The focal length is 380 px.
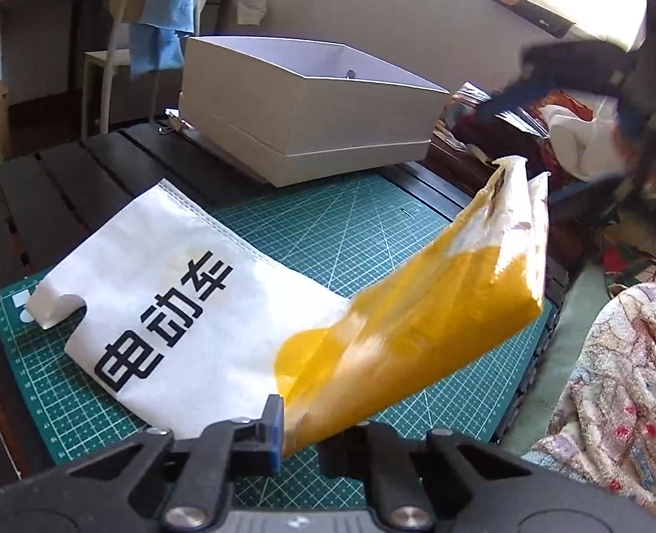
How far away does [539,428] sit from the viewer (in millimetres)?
276

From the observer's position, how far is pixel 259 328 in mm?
232

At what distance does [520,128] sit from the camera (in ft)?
2.066

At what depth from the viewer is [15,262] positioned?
0.733 ft

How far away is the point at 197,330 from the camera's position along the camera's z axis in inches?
8.50

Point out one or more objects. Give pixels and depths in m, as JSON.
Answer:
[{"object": "dark slatted table", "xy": [44, 188], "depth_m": 0.302}, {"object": "bag", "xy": [179, 301], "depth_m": 0.224}, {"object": "grey open box", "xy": [312, 116], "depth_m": 0.343}]

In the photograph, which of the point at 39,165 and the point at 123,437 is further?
the point at 39,165

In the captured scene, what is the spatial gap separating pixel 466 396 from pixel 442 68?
111.1cm

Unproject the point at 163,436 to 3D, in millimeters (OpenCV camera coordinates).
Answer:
(-41, 41, 82)

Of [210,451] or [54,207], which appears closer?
[210,451]

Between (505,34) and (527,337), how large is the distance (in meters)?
0.986

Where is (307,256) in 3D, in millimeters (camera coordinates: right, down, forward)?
(-17, -9, 319)

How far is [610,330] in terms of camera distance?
0.269 metres

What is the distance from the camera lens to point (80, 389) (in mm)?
172

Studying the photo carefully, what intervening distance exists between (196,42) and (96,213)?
0.244 meters

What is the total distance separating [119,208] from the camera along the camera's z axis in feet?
1.008

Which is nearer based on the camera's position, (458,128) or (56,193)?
(56,193)

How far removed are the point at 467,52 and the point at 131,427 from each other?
1.221 metres
